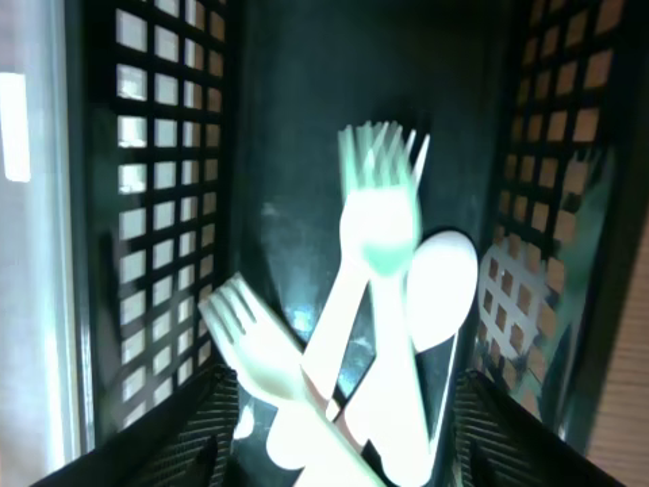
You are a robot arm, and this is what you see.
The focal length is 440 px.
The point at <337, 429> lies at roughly 18.8 cm from the camera.
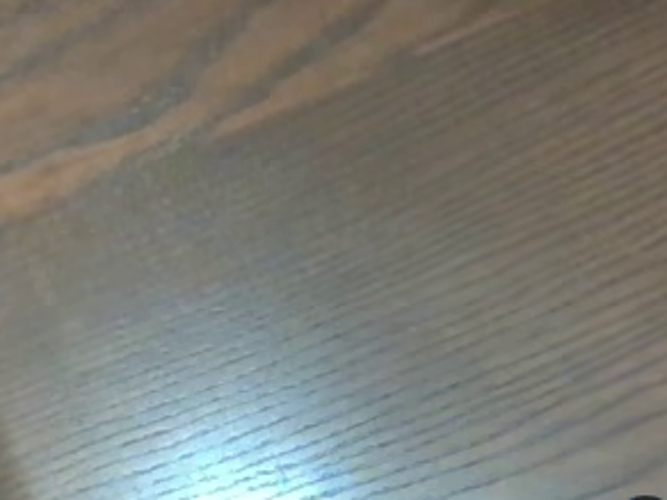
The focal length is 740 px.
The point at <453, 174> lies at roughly 25.7 cm from the camera.
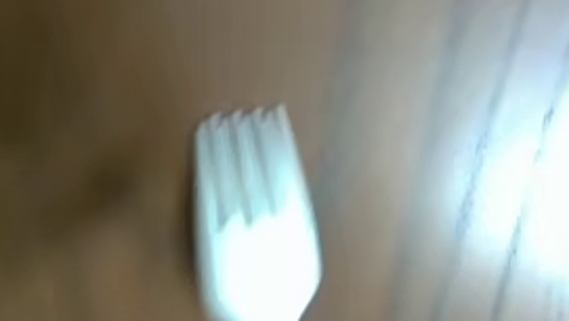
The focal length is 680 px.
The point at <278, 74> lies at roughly 15.7 cm from the camera.
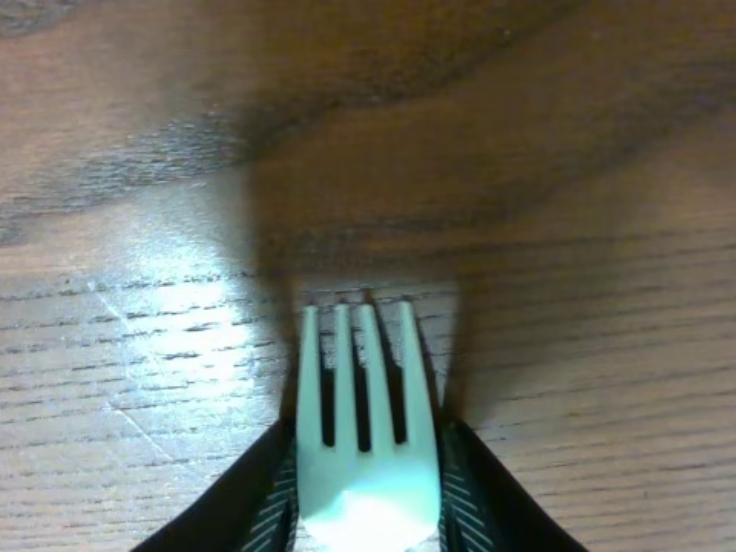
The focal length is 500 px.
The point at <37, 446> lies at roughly 9.8 cm from the camera.
